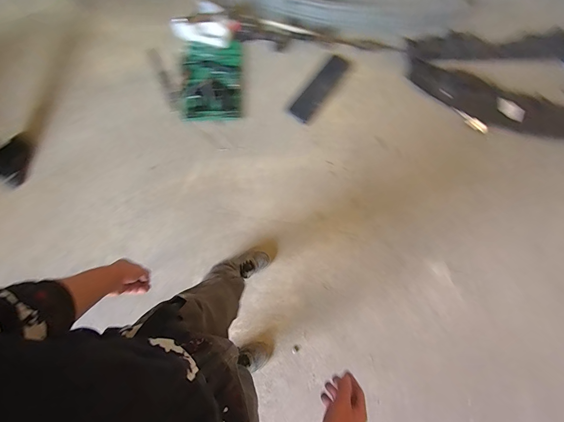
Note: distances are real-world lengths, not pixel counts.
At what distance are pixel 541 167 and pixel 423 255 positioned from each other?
69.9cm

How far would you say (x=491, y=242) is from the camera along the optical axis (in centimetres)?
141.4

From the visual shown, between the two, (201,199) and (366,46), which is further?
(366,46)

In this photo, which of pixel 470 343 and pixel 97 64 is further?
pixel 97 64

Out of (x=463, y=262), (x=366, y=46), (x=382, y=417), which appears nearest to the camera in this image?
(x=382, y=417)

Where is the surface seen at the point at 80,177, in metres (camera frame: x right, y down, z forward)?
(-0.968, -0.160, 1.432)

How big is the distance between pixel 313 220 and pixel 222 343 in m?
0.858

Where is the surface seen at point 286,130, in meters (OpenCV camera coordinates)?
(0.024, -0.410, 1.518)

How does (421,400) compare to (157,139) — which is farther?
(157,139)

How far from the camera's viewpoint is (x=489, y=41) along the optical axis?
158.7 centimetres

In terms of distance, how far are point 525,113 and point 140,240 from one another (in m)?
1.978

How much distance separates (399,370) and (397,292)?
1.041ft

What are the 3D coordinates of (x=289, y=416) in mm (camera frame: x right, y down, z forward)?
(28, 811, 1177)

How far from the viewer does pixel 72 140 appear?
4.957 ft

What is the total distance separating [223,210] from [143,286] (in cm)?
78.1

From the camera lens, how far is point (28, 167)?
1427 mm

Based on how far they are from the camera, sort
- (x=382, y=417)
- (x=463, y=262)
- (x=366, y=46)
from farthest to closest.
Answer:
(x=366, y=46) → (x=463, y=262) → (x=382, y=417)

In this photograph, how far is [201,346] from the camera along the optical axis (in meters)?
0.459

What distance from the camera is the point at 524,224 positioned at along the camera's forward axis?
4.575ft

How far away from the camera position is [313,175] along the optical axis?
1433 millimetres

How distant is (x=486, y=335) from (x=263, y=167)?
124.3 centimetres

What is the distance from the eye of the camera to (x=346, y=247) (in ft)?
4.515

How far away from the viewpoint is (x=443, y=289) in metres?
1.376
